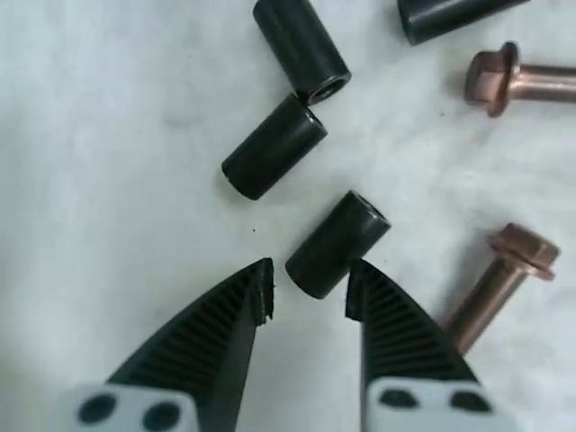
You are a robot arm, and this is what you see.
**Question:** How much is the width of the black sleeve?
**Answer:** 1.6cm

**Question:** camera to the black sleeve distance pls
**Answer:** Roughly 12.6cm.

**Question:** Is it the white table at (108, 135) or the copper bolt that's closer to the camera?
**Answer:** It's the copper bolt.

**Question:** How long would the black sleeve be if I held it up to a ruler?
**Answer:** Around 3.5cm long.

